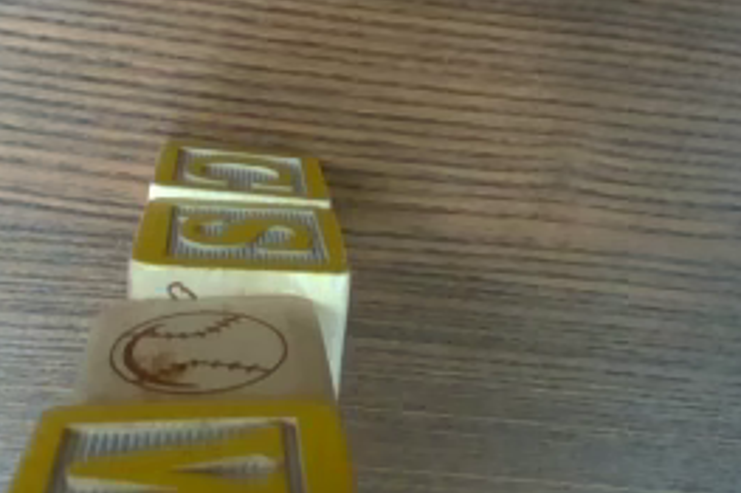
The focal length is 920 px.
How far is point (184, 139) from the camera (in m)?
0.174
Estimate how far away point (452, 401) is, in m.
0.198
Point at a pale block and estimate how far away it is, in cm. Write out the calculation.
Position in the image: (221, 249)
Edge pixels: (132, 277), (347, 300)
Apparent size = √((347 − 132)² + (300 − 277)²) = 216 px
Actual size ≈ 2.9 cm
Depth = focal length × actual size / apparent size = 920 × 2.9 / 216 = 12.4 cm
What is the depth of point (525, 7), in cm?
16.8
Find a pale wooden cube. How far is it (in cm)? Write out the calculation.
Position in the image: (207, 173)
Edge pixels: (157, 169), (323, 178)
Apparent size = √((323 − 157)² + (178 − 169)²) = 166 px
Actual size ≈ 2.9 cm
Depth = focal length × actual size / apparent size = 920 × 2.9 / 166 = 16.1 cm
